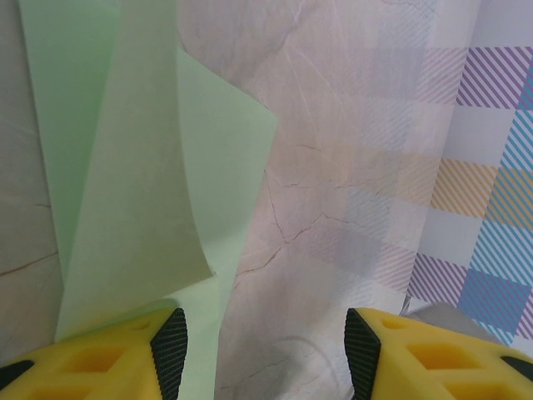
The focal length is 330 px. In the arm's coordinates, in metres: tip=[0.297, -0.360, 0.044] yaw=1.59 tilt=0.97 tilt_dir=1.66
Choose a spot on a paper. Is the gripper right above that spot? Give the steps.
Paper: at (167, 181)
Going straight down, the gripper lands at: (202, 294)
Error right in the picture ≈ -0.009 m
Error up in the picture ≈ 0.041 m
Picture right, in the arm's axes = (cos(yaw), sin(yaw)) = (cos(1.59), sin(1.59)) = (-0.019, 1.000)
Picture up, in the arm's axes = (-sin(yaw), cos(yaw)) = (-1.000, -0.019)
Move = error right × picture right + error up × picture up = -0.009 × (-0.019, 1.000) + 0.041 × (-1.000, -0.019) = (-0.041, -0.010) m
New position = tip + move = (0.297, -0.360) + (-0.041, -0.010) = (0.256, -0.370) m
Distance to move = √((-0.041)² + (-0.010)²) = 0.042 m
Lined up (within 0.02 m)? 0.042 ≥ 0.02, so no
